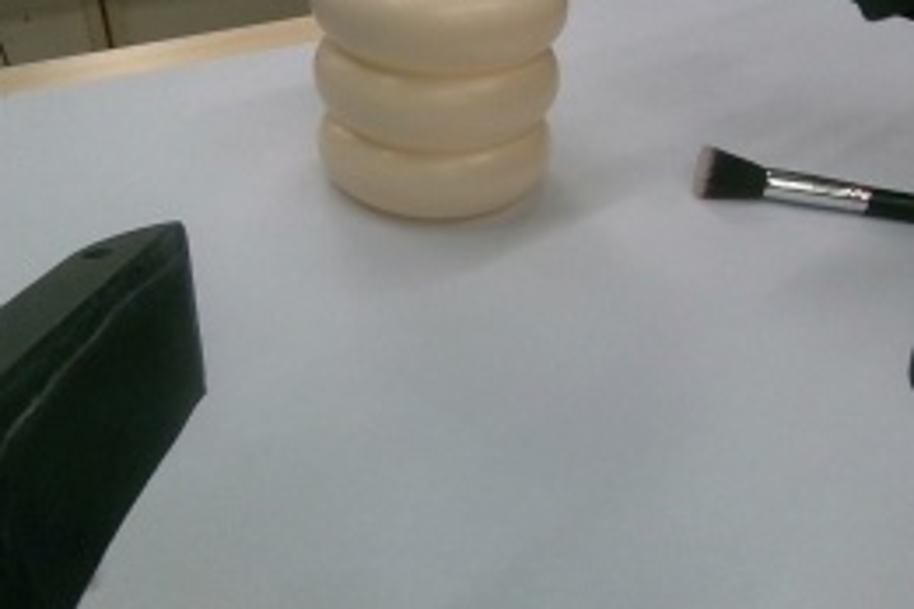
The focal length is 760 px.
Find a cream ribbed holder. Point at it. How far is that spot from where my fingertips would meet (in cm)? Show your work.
Where the fingertips would meet: pixel (545, 249), depth ≈ 11.4 cm
Cream ribbed holder: pixel (435, 61), depth ≈ 27.3 cm
Forward = object depth − fingertip depth = 27.3 − 11.4 = 15.9 cm
Right of the fingertips ≈ -2.6 cm
Down from the fingertips ≈ -5.7 cm
Straight-line distance = √(forward² + right² + down²) = √(15.9² + (-2.6)² + (-5.7)²) = 17.1 cm
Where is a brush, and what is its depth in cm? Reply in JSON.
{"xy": [730, 176], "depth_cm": 34.0}
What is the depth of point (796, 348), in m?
0.263
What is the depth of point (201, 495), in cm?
20.1
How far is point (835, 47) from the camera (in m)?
0.524
